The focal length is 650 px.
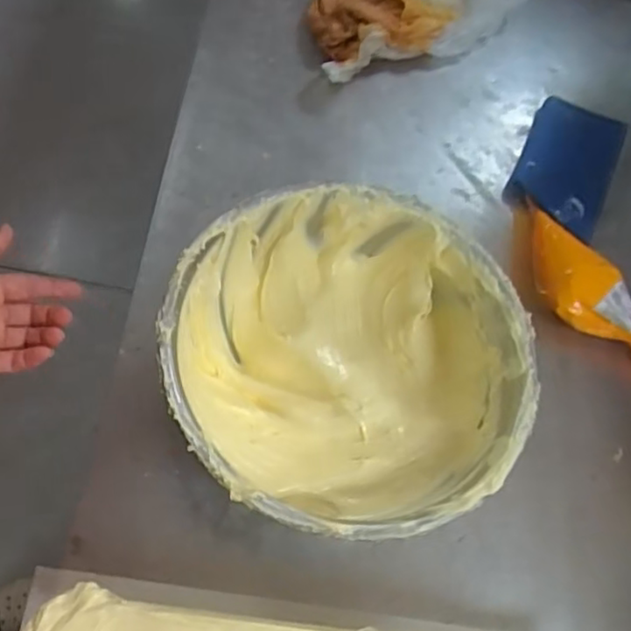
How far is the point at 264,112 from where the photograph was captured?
2.134ft

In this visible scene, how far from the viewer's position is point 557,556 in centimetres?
52.4

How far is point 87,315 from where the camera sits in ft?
4.210

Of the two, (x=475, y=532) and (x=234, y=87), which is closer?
(x=475, y=532)

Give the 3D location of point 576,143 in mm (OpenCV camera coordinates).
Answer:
(256, -171, 662)

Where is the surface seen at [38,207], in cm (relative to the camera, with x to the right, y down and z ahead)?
(-57.1, -22.3, 131.0)

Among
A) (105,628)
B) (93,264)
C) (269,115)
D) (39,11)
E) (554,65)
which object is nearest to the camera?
(105,628)

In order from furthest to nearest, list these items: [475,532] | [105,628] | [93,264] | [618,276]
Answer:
[93,264]
[618,276]
[475,532]
[105,628]

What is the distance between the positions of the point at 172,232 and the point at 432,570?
13.93 inches

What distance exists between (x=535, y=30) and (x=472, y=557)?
1.792 ft

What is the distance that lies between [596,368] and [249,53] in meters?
0.456

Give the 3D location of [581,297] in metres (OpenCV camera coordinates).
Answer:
(0.227, -0.016, 0.577)

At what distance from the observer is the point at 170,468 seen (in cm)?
50.3

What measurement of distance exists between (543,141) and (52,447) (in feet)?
3.281

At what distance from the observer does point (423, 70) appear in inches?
27.02

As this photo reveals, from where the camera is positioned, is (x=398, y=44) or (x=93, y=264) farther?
(x=93, y=264)

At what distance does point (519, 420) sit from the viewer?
1.493 ft

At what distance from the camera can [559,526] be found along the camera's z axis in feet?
1.748

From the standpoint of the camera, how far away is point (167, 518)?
49.1cm

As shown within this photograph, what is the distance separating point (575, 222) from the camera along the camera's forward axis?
64.6 cm

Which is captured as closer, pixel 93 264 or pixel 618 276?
pixel 618 276

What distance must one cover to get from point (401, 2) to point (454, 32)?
6.4cm

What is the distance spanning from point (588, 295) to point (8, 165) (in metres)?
1.191
